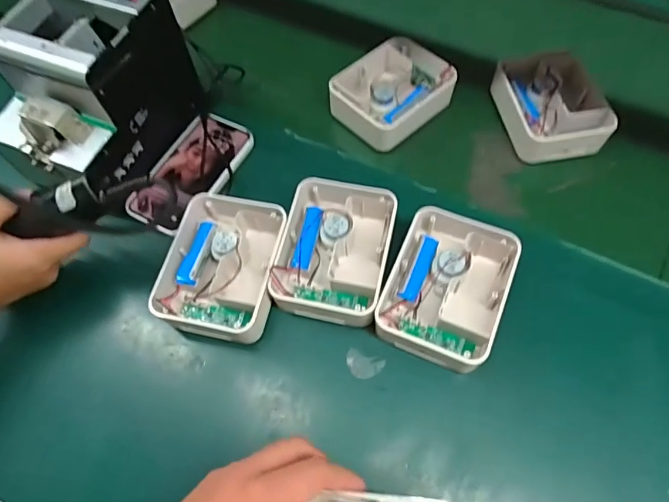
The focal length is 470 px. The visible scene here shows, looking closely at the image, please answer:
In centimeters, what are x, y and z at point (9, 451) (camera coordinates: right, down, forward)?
(-27.9, 17.2, 40.0)

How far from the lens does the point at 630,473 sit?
1.220 feet

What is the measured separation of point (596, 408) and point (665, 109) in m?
0.552

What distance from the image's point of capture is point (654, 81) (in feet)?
2.337

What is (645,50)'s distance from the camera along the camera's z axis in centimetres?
70.9

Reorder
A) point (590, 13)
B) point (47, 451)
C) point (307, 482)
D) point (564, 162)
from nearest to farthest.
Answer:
point (307, 482), point (47, 451), point (564, 162), point (590, 13)

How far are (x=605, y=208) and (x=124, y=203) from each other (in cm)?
51.4

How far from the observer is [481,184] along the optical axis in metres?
0.512

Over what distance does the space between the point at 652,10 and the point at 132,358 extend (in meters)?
0.829

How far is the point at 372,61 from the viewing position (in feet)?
1.843

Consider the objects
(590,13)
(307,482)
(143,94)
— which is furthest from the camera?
(590,13)

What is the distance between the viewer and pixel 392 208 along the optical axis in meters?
0.444

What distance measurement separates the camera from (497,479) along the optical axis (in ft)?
1.223

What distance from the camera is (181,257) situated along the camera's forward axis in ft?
1.438

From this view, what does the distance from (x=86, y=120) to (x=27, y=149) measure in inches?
2.54

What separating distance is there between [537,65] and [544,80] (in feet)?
0.079

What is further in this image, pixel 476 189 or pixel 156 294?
pixel 476 189

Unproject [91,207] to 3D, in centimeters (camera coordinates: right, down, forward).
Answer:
(-20.1, -3.6, 38.7)

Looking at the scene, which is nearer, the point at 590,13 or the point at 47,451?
the point at 47,451

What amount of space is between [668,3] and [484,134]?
381mm

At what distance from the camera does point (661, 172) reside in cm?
50.7

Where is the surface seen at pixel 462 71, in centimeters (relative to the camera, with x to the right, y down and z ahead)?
(15.9, -22.3, 58.0)

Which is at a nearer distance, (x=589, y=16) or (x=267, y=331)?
(x=267, y=331)
